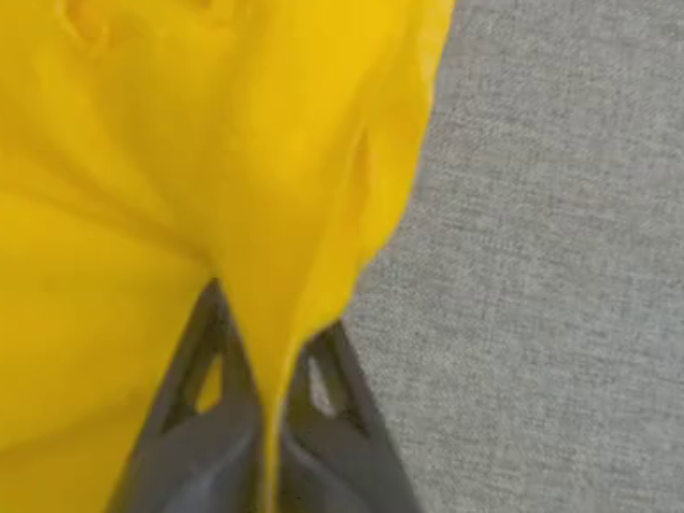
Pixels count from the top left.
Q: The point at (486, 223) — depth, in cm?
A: 18.4 centimetres.
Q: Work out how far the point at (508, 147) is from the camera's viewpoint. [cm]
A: It's 18.5 centimetres away.
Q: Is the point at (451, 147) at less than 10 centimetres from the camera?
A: No
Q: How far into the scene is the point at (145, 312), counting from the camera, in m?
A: Roughly 0.147 metres from the viewpoint.
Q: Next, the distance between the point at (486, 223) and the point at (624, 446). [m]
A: I get 0.053 metres.
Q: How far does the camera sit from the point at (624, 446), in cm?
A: That's 18.8 centimetres.
